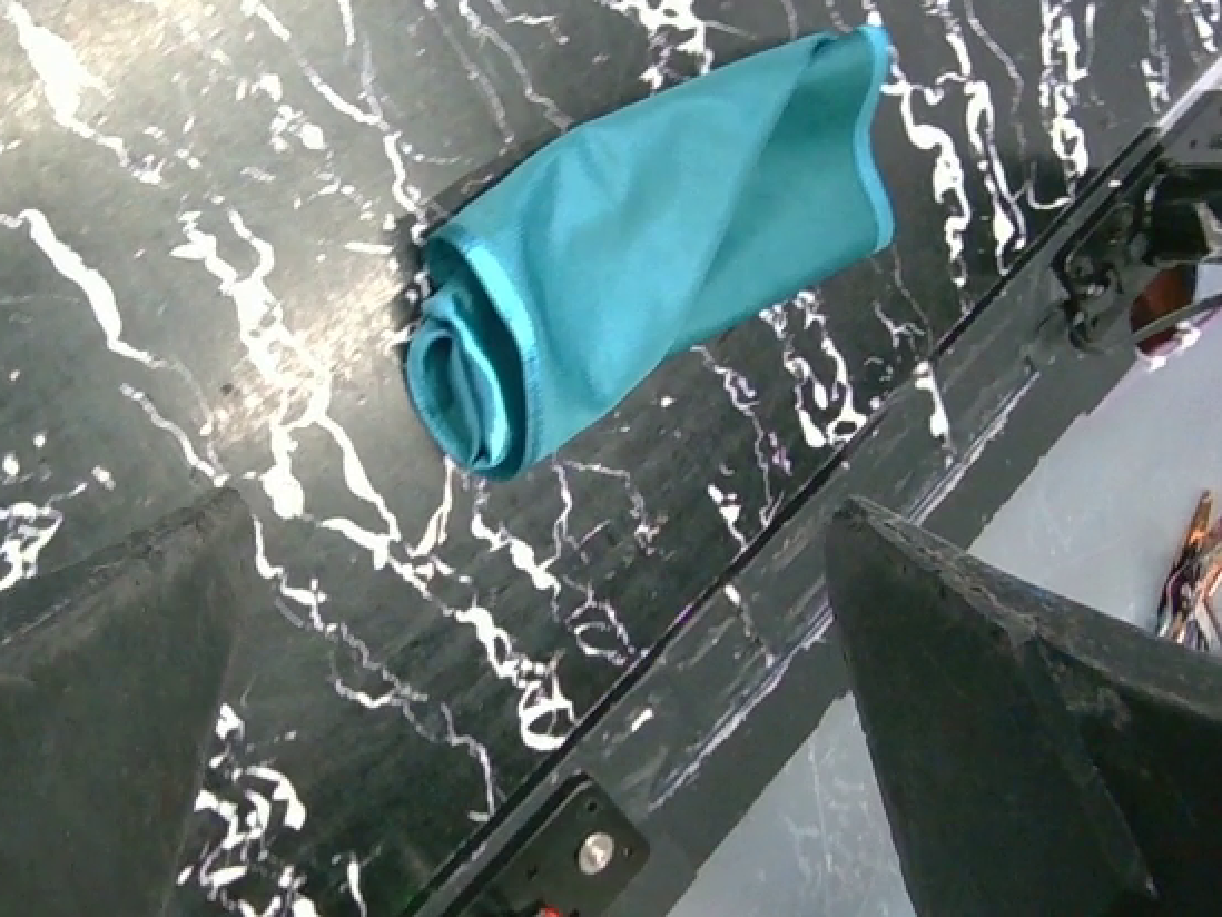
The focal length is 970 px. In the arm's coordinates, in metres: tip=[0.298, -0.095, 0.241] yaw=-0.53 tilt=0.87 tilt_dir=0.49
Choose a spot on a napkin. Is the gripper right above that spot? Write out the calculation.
Napkin: pixel (659, 228)
Spot straight below the gripper: (204, 347)
Error right in the image ≈ 0.180 m
Error up in the image ≈ 0.041 m
Image right, in the arm's axes = (cos(yaw), sin(yaw)) = (cos(-0.53), sin(-0.53)) = (0.863, -0.506)
Image up, in the arm's axes = (-sin(yaw), cos(yaw)) = (0.506, 0.863)
Move = error right × image right + error up × image up = 0.180 × (0.863, -0.506) + 0.041 × (0.506, 0.863) = (0.176, -0.056) m
Target = tip + move = (0.298, -0.095) + (0.176, -0.056) = (0.474, -0.151) m
Length of the move = √(0.176² + (-0.056)²) = 0.185 m
Lined up (within 0.02 m)? 0.185 ≥ 0.02, so no
